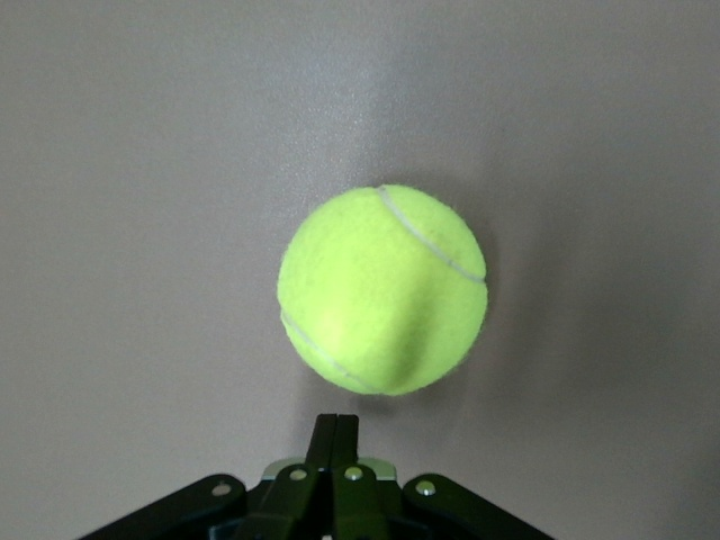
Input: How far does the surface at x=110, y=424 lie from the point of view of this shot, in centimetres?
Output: 18.6 cm
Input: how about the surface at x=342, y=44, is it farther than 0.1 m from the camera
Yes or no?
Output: yes
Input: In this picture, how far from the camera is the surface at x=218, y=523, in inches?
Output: 4.1 in
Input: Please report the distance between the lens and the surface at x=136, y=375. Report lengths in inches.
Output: 7.1 in
